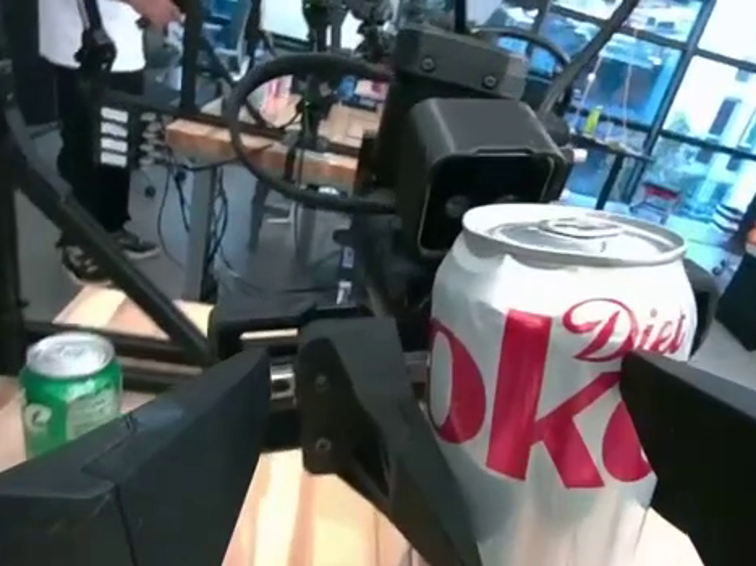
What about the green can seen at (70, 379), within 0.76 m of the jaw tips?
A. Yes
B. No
A. Yes
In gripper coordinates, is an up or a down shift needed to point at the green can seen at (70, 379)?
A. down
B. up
A. down
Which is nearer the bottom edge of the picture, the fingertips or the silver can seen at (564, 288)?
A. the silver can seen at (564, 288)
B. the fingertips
B. the fingertips
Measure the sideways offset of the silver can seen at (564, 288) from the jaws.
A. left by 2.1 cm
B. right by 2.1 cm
B. right by 2.1 cm
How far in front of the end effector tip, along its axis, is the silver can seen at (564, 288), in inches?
0.2 in
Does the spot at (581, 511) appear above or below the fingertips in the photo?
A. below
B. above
A. below
